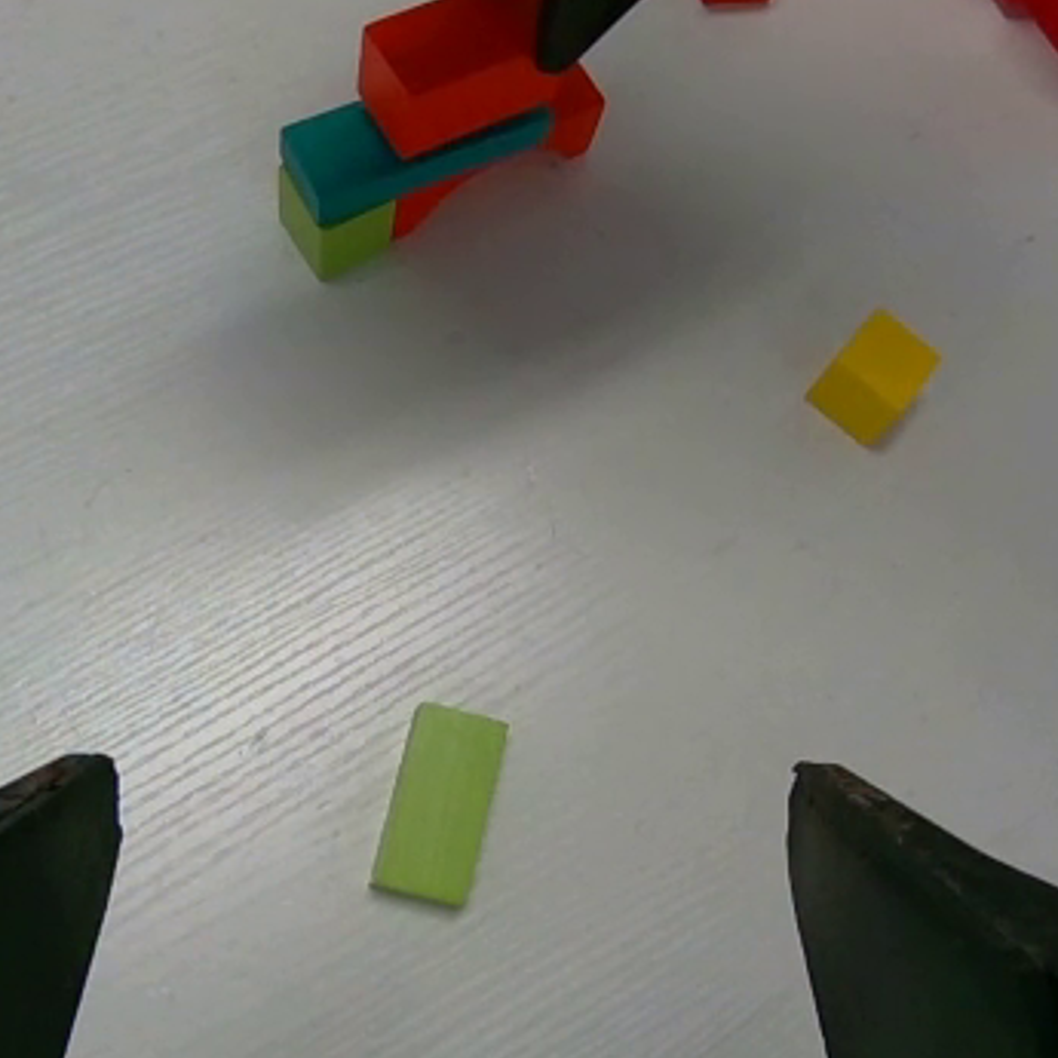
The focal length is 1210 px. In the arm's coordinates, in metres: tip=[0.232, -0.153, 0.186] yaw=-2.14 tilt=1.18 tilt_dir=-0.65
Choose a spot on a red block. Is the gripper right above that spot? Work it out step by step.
Red block: at (446, 65)
Where the gripper would land: (348, 904)
Offset right in the picture ≈ 0.013 m
Offset up in the picture ≈ 0.208 m
Picture right, in the arm's axes = (cos(yaw), sin(yaw)) = (cos(-2.14), sin(-2.14)) = (-0.539, -0.842)
Picture up, in the arm's axes = (-sin(yaw), cos(yaw)) = (0.842, -0.539)
Move = offset right × picture right + offset up × picture up = 0.013 × (-0.539, -0.842) + 0.208 × (0.842, -0.539) = (0.168, -0.123) m
Goal = tip + move = (0.232, -0.153) + (0.168, -0.123) = (0.400, -0.276) m
Distance to move = √(0.168² + (-0.123)²) = 0.208 m
Lined up (within 0.02 m)? 0.208 ≥ 0.02, so no
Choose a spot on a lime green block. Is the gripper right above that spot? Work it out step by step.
Lime green block: at (433, 832)
Where the gripper would land: (348, 904)
Offset right in the picture ≈ 0.021 m
Offset up in the picture ≈ 0.018 m
Picture right, in the arm's axes = (cos(yaw), sin(yaw)) = (cos(-2.14), sin(-2.14)) = (-0.539, -0.842)
Picture up, in the arm's axes = (-sin(yaw), cos(yaw)) = (0.842, -0.539)
Move = offset right × picture right + offset up × picture up = 0.021 × (-0.539, -0.842) + 0.018 × (0.842, -0.539) = (0.004, -0.027) m
Goal = tip + move = (0.232, -0.153) + (0.004, -0.027) = (0.236, -0.180) m
Distance to move = √(0.004² + (-0.027)²) = 0.027 m
Lined up (within 0.02 m)? 0.027 ≥ 0.02, so no
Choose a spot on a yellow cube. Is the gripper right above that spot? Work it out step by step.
Yellow cube: at (884, 366)
Where the gripper would land: (348, 904)
Offset right in the picture ≈ 0.150 m
Offset up in the picture ≈ 0.155 m
Picture right, in the arm's axes = (cos(yaw), sin(yaw)) = (cos(-2.14), sin(-2.14)) = (-0.539, -0.842)
Picture up, in the arm's axes = (-sin(yaw), cos(yaw)) = (0.842, -0.539)
Move = offset right × picture right + offset up × picture up = 0.150 × (-0.539, -0.842) + 0.155 × (0.842, -0.539) = (0.050, -0.210) m
Goal = tip + move = (0.232, -0.153) + (0.050, -0.210) = (0.282, -0.363) m
Distance to move = √(0.050² + (-0.210)²) = 0.216 m
Lined up (within 0.02 m)? 0.216 ≥ 0.02, so no
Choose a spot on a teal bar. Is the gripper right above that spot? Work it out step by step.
Teal bar: at (338, 157)
Where the gripper would land: (348, 904)
Offset right in the picture ≈ -0.012 m
Offset up in the picture ≈ 0.197 m
Picture right, in the arm's axes = (cos(yaw), sin(yaw)) = (cos(-2.14), sin(-2.14)) = (-0.539, -0.842)
Picture up, in the arm's axes = (-sin(yaw), cos(yaw)) = (0.842, -0.539)
Move = offset right × picture right + offset up × picture up = -0.012 × (-0.539, -0.842) + 0.197 × (0.842, -0.539) = (0.172, -0.096) m
Goal = tip + move = (0.232, -0.153) + (0.172, -0.096) = (0.404, -0.249) m
Distance to move = √(0.172² + (-0.096)²) = 0.197 m
Lined up (within 0.02 m)? 0.197 ≥ 0.02, so no
